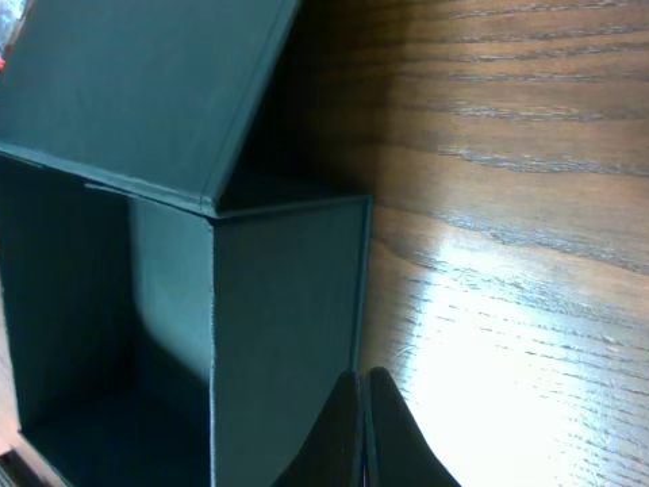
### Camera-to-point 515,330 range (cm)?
~15.6 cm.

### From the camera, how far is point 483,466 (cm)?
~17.3 cm.

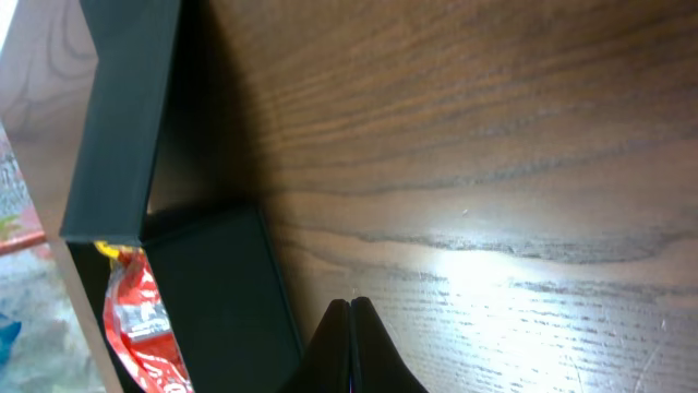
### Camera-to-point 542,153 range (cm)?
~12.9 cm.

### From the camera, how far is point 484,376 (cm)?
~17.2 cm.

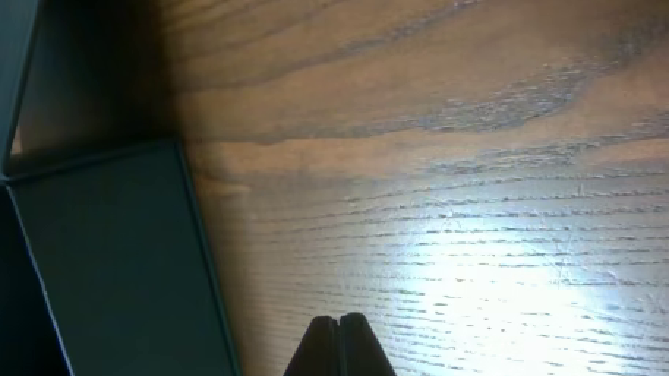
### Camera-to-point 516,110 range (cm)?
~14.2 cm.

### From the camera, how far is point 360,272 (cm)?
~19.6 cm.

